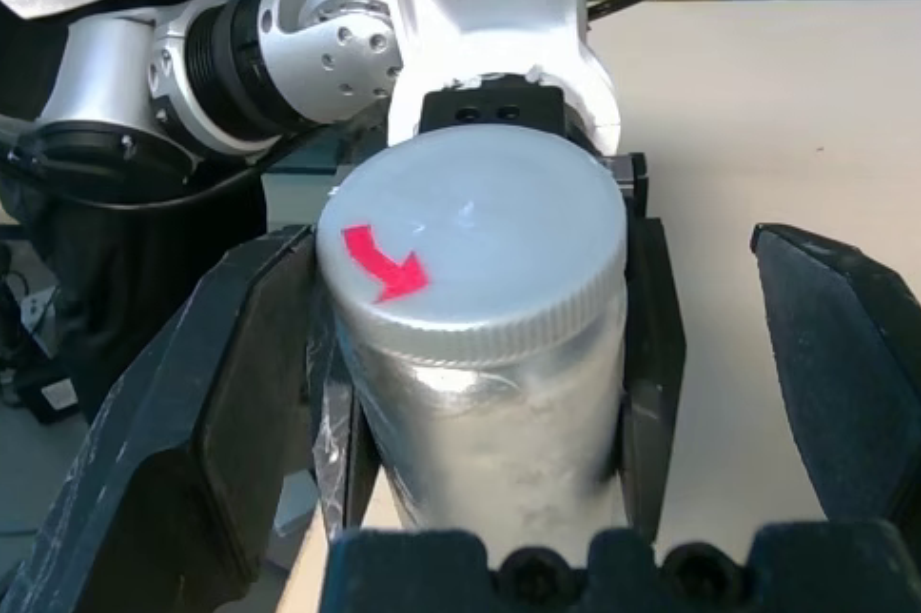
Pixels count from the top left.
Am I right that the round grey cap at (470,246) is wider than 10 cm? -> No
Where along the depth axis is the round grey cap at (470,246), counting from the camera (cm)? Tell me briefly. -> From the viewpoint of this photo, the round grey cap at (470,246) is 12.4 cm away.
